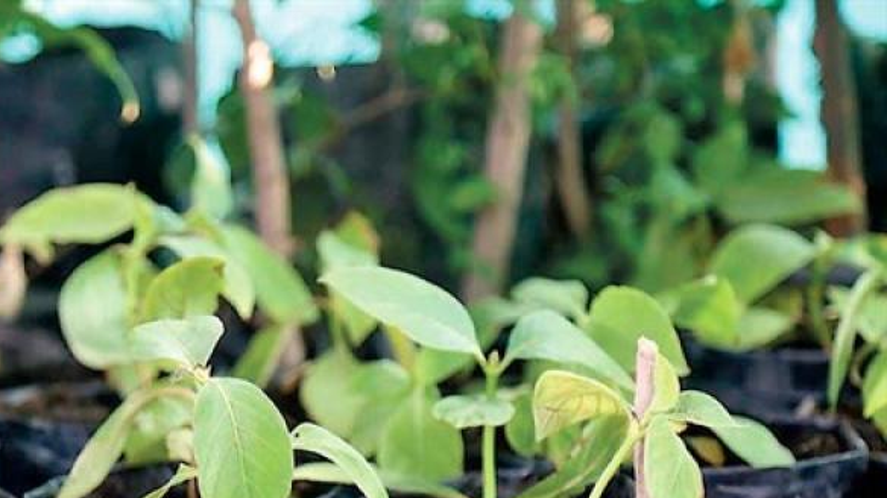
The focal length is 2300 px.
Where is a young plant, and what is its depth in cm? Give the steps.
Location: (498, 403)
Edge pixels: (310, 409), (684, 369)
Size in the image = sqrt((684 - 310)**2 + (409 - 369)**2) = 376 px
Actual size ~ 15.1 cm
Depth = focal length * actual size / size in the image = 2300 * 15.1 / 376 = 92.4 cm
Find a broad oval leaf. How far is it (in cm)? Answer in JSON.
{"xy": [242, 457], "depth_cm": 81.3}
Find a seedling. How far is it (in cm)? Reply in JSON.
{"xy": [216, 456], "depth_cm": 81.2}
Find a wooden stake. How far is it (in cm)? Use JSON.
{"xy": [641, 489], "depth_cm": 83.0}
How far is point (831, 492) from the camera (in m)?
0.988
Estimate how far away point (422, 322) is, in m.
0.888
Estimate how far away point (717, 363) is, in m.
1.230
